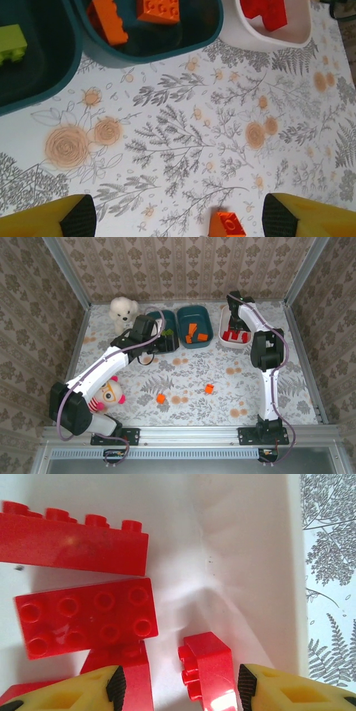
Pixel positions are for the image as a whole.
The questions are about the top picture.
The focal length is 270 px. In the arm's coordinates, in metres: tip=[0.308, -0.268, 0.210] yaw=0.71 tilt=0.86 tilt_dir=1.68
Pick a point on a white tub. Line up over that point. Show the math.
White tub: at (276, 42)
Where the gripper would land: (64, 183)
Error right in the picture ≈ 0.234 m
Error up in the picture ≈ 0.169 m
Picture right, in the arm's axes = (cos(yaw), sin(yaw)) = (cos(0.71), sin(0.71)) = (0.758, 0.652)
Picture up, in the arm's axes = (-sin(yaw), cos(yaw)) = (-0.652, 0.758)
Move = error right × picture right + error up × picture up = 0.234 × (0.758, 0.652) + 0.169 × (-0.652, 0.758) = (0.067, 0.281) m
Target = tip + move = (0.308, -0.268) + (0.067, 0.281) = (0.375, 0.013) m
Distance to move = √(0.067² + 0.281²) = 0.289 m
Lined up before moving (within 0.02 m)? 0.289 ≥ 0.02, so no
